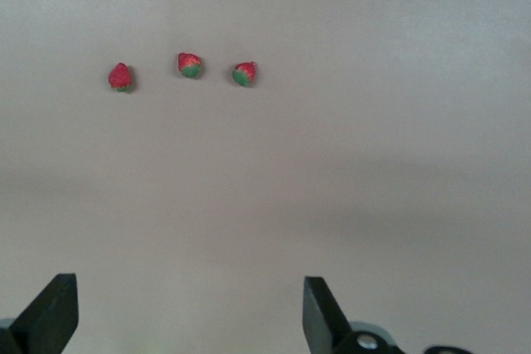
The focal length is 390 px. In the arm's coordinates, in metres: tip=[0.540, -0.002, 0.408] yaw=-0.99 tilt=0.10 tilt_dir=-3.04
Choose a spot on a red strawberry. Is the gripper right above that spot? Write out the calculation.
Red strawberry: at (120, 79)
Where the gripper would land: (222, 128)
Offset right in the image ≈ -0.137 m
Offset up in the image ≈ 0.074 m
Image right, in the arm's axes = (cos(yaw), sin(yaw)) = (cos(-0.99), sin(-0.99)) = (0.549, -0.836)
Image up, in the arm's axes = (-sin(yaw), cos(yaw)) = (0.836, 0.549)
Move = offset right · image right + offset up · image up = -0.137 · (0.549, -0.836) + 0.074 · (0.836, 0.549) = (-0.013, 0.155) m
Goal = tip + move = (0.540, -0.002) + (-0.013, 0.155) = (0.527, 0.153) m
Length of the move = √((-0.013)² + 0.155²) = 0.156 m
Lined up (within 0.02 m)? 0.156 ≥ 0.02, so no
